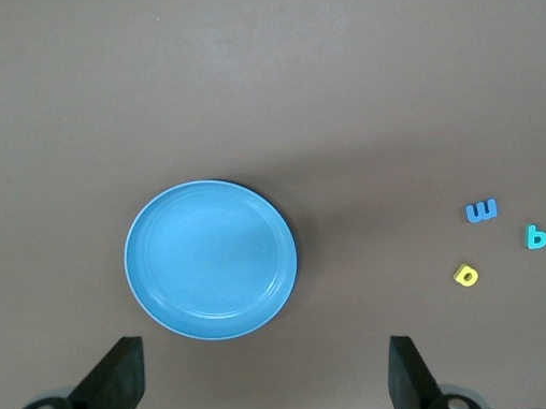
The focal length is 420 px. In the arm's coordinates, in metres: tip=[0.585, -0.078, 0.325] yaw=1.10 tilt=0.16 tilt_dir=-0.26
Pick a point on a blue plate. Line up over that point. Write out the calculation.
Blue plate: pixel (212, 253)
Going straight down, the gripper lands at: (274, 172)
Offset right in the picture ≈ -0.078 m
Offset up in the picture ≈ -0.094 m
Picture right, in the arm's axes = (cos(yaw), sin(yaw)) = (cos(1.10), sin(1.10)) = (0.454, 0.891)
Picture up, in the arm's axes = (-sin(yaw), cos(yaw)) = (-0.891, 0.454)
Move = offset right · picture right + offset up · picture up = -0.078 · (0.454, 0.891) + (-0.094) · (-0.891, 0.454) = (0.048, -0.112) m
New position = tip + move = (0.585, -0.078) + (0.048, -0.112) = (0.633, -0.190) m
Distance to move = √(0.048² + (-0.112)²) = 0.122 m
Lined up before the move (within 0.02 m)? 0.122 ≥ 0.02, so no
